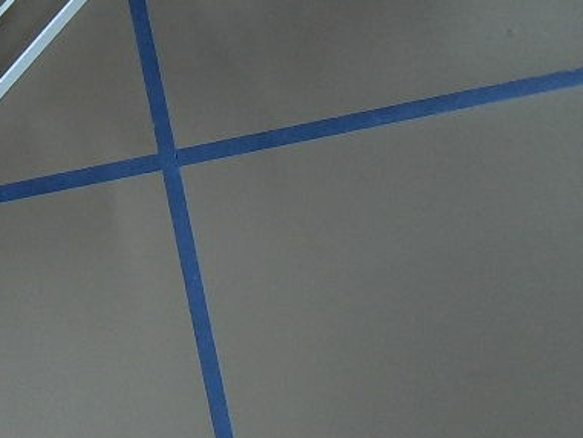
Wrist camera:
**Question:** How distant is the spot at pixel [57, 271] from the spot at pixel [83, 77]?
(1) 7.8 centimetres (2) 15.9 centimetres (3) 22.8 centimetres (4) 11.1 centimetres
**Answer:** 4

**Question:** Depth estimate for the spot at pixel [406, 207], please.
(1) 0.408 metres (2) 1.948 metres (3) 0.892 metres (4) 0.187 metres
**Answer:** 1

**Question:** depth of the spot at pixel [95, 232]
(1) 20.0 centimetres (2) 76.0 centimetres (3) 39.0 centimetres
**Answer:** 3

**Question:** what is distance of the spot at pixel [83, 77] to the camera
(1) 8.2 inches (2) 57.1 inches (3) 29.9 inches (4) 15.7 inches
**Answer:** 4

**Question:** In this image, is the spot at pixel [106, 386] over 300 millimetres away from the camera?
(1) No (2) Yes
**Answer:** 2

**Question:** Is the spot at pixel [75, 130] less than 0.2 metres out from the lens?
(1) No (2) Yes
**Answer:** 1

